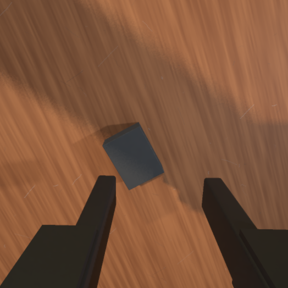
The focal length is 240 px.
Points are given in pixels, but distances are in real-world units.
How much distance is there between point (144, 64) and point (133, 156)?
0.085m

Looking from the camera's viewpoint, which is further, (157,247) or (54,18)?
(157,247)

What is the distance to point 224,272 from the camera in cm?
29.0

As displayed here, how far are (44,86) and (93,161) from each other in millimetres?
85

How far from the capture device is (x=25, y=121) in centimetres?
23.2

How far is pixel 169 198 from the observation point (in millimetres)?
260

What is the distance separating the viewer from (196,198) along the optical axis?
0.860ft

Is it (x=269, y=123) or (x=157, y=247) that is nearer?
(x=269, y=123)

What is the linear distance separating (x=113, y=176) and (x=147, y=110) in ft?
0.345

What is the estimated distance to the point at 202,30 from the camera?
21.8 cm

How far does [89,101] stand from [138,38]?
0.073 metres

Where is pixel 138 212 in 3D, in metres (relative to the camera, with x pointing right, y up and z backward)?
(-0.006, -0.075, -0.263)

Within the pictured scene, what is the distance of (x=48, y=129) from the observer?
235 millimetres

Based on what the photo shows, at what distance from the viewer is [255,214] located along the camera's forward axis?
0.889 ft

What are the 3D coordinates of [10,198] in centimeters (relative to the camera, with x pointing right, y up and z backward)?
(-13.8, -5.6, -25.1)

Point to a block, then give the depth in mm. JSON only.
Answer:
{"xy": [133, 156], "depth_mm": 222}

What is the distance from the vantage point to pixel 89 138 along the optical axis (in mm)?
239
